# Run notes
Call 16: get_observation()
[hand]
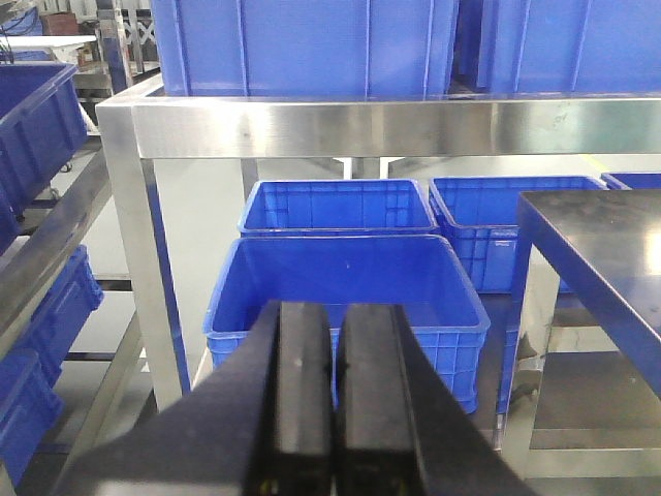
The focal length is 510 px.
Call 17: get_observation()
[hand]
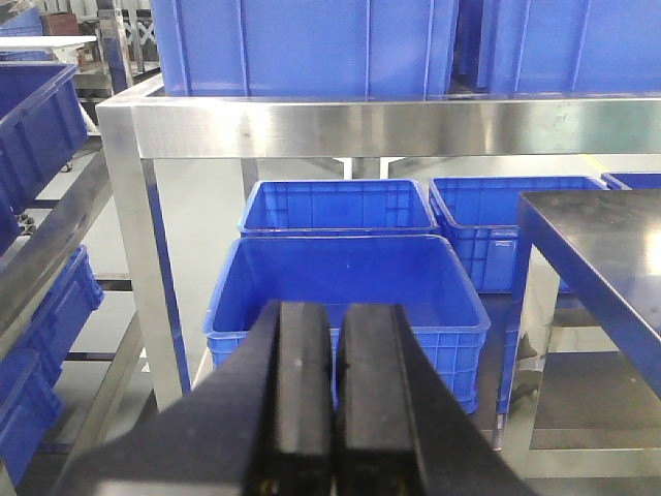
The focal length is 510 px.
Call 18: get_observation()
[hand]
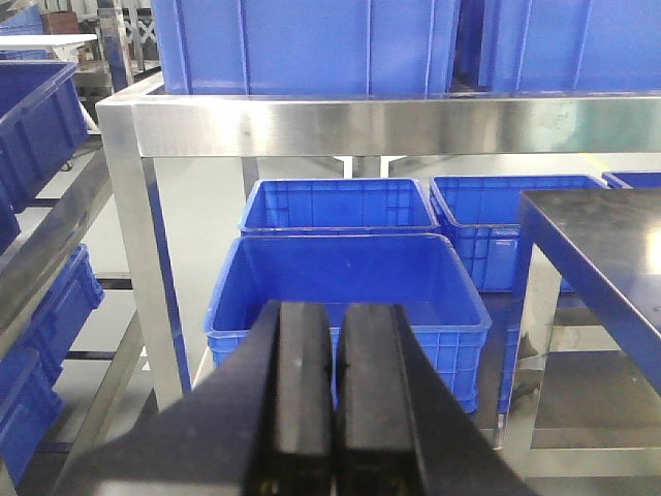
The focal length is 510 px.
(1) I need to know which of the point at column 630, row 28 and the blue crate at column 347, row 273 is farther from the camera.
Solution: the blue crate at column 347, row 273
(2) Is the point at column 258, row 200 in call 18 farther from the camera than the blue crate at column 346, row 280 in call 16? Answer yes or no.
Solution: yes
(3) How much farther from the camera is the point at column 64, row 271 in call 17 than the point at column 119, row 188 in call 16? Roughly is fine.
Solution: 25 in
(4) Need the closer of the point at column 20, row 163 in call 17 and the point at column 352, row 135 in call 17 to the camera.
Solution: the point at column 352, row 135 in call 17
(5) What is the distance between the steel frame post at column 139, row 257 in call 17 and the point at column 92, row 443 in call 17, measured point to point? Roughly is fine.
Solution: 26 in
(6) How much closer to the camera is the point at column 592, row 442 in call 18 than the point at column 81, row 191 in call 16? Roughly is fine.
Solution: 9 in
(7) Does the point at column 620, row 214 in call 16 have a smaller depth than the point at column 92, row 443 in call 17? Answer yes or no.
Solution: yes
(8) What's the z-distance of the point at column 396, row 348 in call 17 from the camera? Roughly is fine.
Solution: 4 in
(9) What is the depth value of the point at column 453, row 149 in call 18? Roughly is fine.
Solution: 22 in
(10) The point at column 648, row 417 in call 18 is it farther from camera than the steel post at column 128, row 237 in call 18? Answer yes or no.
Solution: yes
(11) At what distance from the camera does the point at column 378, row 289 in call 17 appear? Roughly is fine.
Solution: 42 in
